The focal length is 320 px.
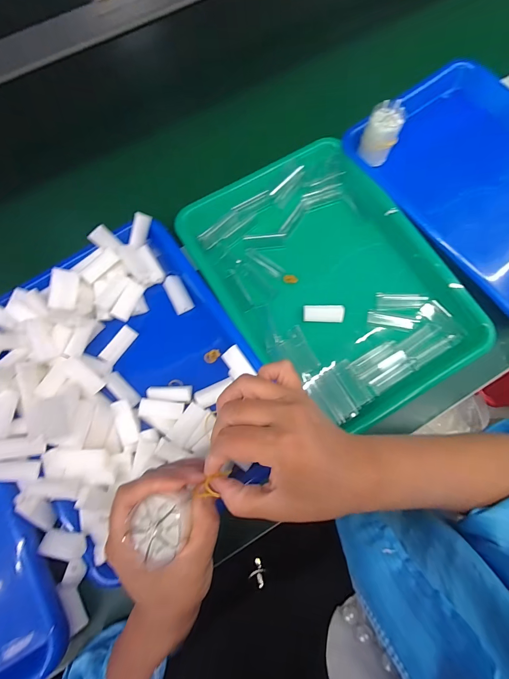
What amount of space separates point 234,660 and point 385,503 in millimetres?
204

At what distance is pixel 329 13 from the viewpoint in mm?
772

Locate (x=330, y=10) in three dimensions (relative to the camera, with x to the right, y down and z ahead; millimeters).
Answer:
(185, -800, 769)

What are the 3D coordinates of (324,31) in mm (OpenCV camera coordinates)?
(175, -771, 792)

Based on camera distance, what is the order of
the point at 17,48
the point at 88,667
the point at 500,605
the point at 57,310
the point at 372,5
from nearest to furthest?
the point at 500,605 < the point at 88,667 < the point at 57,310 < the point at 372,5 < the point at 17,48

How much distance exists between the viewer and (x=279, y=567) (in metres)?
0.316

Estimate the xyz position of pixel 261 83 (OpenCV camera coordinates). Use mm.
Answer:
(18, -676, 836)

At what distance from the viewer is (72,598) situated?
30.5 centimetres

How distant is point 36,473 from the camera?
31.1 cm

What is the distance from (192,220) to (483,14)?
0.848 metres

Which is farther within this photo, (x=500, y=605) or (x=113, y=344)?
(x=113, y=344)

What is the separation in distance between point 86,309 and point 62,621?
295mm

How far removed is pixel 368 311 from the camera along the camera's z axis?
1.295ft

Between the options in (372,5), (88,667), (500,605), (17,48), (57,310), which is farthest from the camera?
(17,48)

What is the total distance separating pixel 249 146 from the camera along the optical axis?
0.902m

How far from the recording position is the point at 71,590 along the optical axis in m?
0.306

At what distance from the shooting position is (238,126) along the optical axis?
876mm

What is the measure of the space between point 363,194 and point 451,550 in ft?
1.246

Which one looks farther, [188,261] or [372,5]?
[372,5]

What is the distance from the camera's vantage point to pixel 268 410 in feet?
0.693

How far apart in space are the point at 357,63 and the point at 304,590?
110.6 centimetres

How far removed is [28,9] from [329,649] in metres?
1.559

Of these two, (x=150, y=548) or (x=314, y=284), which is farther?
(x=314, y=284)
